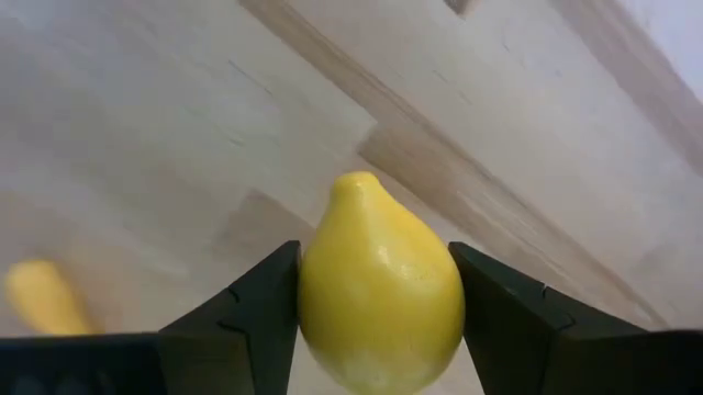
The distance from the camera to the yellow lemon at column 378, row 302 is 7.8 centimetres.
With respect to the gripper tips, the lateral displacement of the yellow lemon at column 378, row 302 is 0.4 centimetres left.
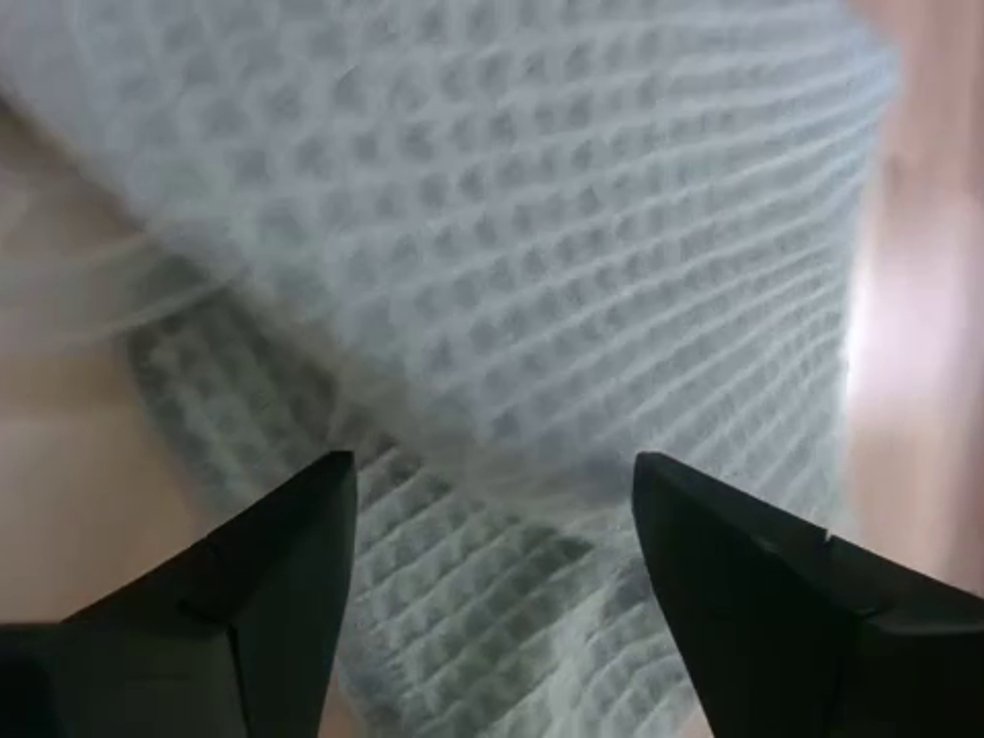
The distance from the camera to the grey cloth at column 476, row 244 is 11.0 centimetres.
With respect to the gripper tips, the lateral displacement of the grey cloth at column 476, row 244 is 0.6 centimetres left.
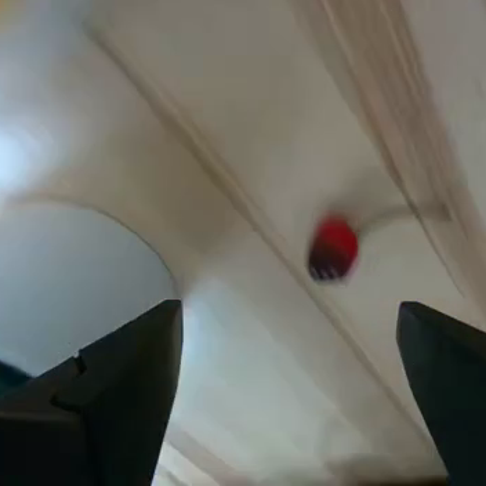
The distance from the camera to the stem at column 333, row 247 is 18.2 centimetres.
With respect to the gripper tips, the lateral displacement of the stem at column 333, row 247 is 2.3 centimetres right.
